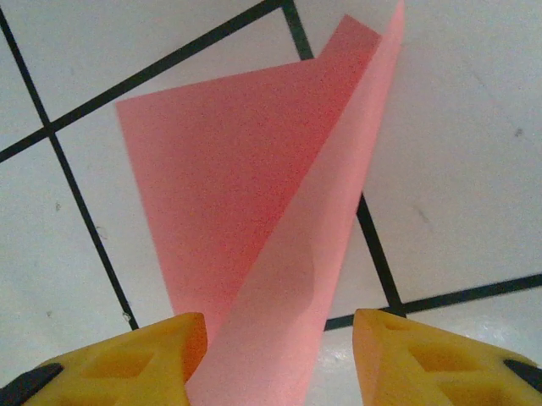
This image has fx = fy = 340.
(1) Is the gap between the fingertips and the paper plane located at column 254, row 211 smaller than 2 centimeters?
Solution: no
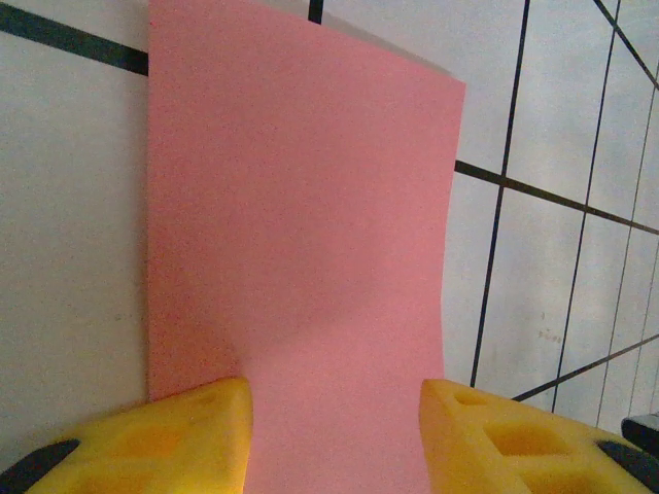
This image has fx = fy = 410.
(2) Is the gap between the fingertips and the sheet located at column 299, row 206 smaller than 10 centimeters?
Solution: yes
